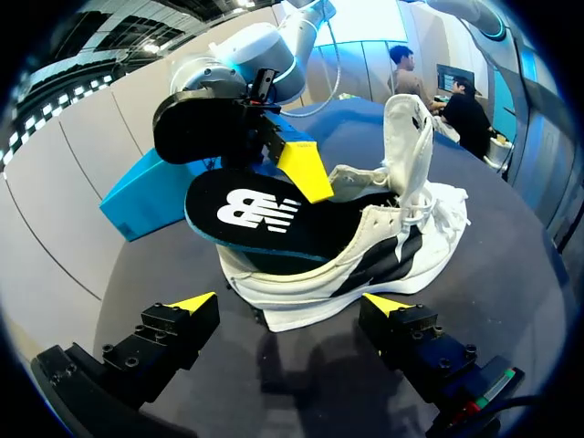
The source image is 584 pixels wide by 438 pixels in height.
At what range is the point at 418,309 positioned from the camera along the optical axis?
64 millimetres

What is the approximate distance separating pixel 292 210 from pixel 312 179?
25 millimetres

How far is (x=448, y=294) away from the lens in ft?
0.490

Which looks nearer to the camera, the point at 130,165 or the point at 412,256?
the point at 412,256

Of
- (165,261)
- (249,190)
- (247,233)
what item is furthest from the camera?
(165,261)

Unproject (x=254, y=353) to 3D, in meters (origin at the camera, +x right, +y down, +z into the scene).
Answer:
(-0.038, 0.137, 0.168)

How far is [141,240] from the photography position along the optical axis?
381 millimetres

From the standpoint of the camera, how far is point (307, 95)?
1.865 meters

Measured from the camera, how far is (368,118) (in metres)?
0.542

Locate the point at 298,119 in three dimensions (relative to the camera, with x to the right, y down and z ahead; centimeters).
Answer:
(3.3, -40.8, 67.7)

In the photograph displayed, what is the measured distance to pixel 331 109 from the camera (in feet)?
2.263

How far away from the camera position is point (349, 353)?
0.147 metres

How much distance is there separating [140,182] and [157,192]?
0.152ft

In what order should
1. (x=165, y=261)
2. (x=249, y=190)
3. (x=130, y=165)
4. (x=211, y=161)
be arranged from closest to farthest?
1. (x=249, y=190)
2. (x=165, y=261)
3. (x=211, y=161)
4. (x=130, y=165)

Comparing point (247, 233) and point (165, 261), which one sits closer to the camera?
point (247, 233)

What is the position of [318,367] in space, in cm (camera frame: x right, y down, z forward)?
(2.7, 13.6, 14.5)

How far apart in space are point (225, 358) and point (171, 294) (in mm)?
145

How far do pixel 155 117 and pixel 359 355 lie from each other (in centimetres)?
28.2

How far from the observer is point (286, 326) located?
17.4 cm

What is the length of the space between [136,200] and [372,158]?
20.42 inches

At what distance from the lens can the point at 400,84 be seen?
119.7 cm

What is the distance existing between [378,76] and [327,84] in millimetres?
605

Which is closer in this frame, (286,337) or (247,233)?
(247,233)
